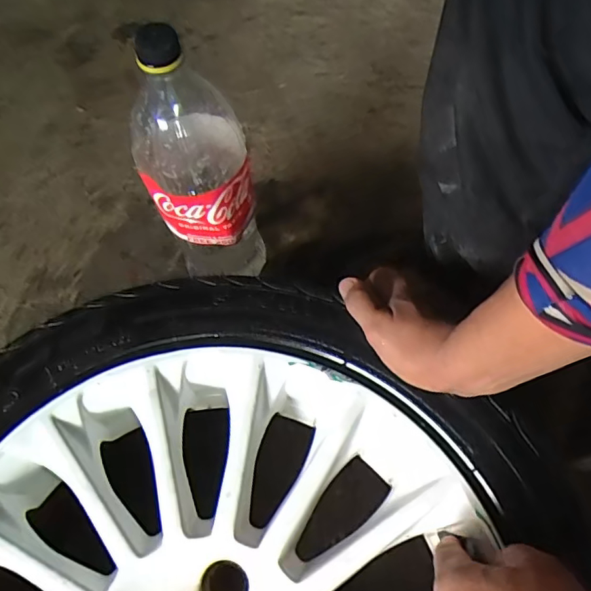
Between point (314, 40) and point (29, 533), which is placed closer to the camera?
point (29, 533)

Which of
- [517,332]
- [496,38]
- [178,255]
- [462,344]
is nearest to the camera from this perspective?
[496,38]

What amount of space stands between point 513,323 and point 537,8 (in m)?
0.16

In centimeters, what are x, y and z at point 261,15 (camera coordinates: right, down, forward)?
(-5.6, -45.8, 83.9)

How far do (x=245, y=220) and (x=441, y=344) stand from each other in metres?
0.24

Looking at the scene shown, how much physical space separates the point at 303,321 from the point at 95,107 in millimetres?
588

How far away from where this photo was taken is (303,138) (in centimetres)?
75.7

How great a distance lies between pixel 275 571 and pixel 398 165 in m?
0.54

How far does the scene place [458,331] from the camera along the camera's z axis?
340mm

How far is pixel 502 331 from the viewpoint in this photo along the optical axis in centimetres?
30.6

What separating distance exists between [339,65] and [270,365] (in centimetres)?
57.9

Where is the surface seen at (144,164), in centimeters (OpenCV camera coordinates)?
(-12.5, -10.9, 42.6)

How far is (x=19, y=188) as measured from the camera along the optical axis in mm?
748

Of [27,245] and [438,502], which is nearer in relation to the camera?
[438,502]

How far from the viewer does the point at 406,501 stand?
371mm

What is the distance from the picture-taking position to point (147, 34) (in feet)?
1.14

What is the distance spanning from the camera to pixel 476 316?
0.33 m

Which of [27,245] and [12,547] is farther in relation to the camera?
[27,245]

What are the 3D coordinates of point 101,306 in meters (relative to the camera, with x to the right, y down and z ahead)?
(-0.161, 0.010, 0.427)

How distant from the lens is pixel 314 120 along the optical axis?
0.76 meters

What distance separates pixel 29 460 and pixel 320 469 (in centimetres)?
22.8

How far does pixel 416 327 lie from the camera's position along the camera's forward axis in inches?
14.47

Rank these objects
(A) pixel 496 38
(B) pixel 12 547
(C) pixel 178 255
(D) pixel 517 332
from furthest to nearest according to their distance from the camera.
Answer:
(C) pixel 178 255, (B) pixel 12 547, (D) pixel 517 332, (A) pixel 496 38
